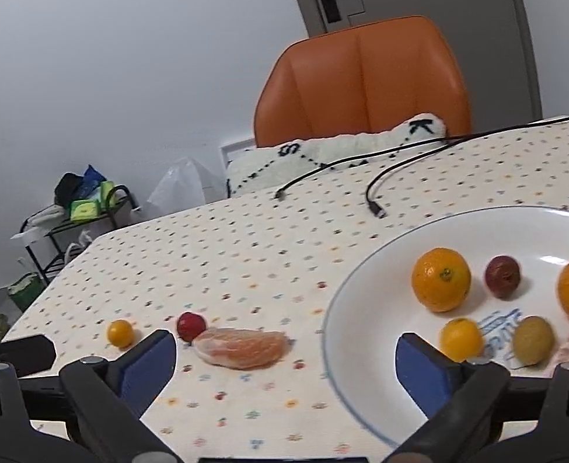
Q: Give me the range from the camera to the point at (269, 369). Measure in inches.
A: 11.1 in.
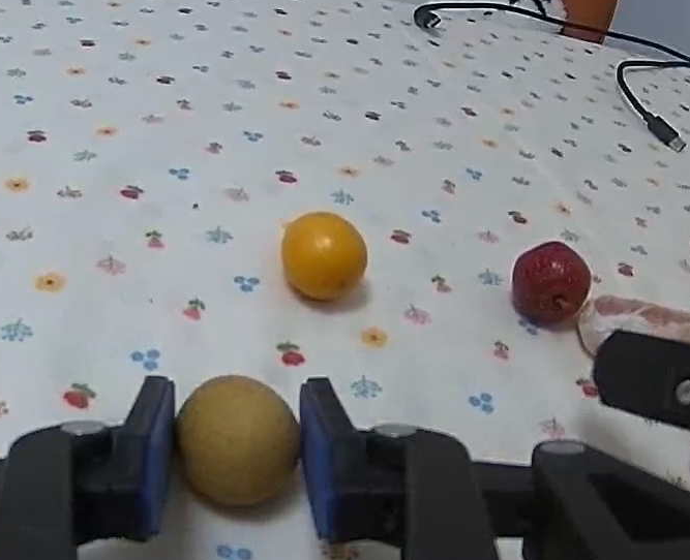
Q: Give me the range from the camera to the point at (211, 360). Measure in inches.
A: 7.5 in.
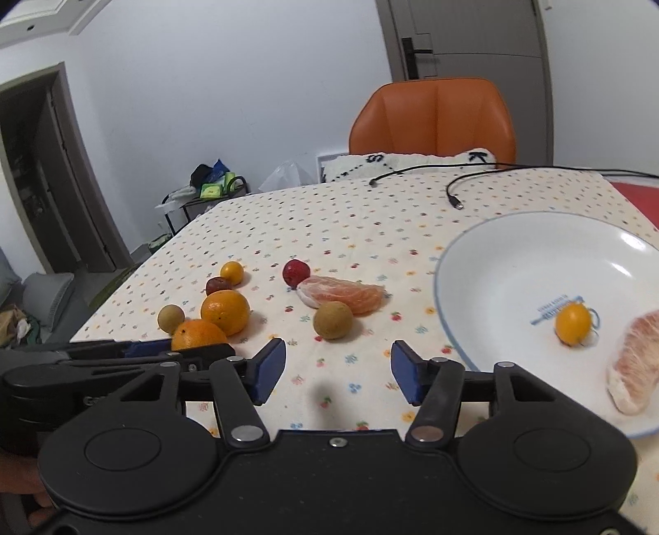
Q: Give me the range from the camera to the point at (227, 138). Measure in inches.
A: 68.9 in.
